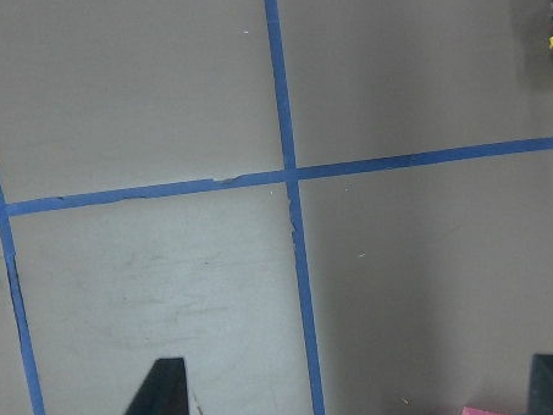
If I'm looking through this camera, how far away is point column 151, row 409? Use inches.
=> The depth is 4.6 in.
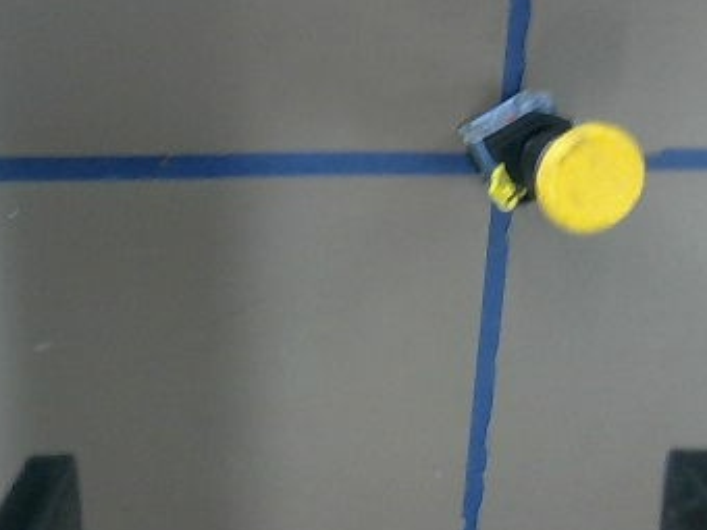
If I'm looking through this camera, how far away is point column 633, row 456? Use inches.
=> The depth is 18.3 in.
